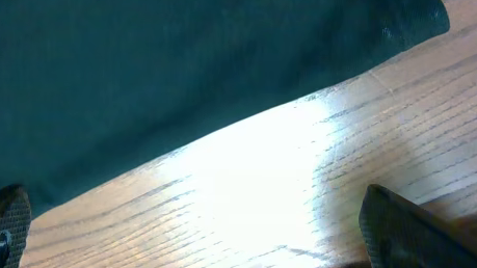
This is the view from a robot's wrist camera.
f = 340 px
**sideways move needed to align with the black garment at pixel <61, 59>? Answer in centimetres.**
Left by 8.1 centimetres.

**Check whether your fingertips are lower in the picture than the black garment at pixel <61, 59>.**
Yes.

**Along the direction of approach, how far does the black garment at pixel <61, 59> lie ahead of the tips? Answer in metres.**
0.122 metres.

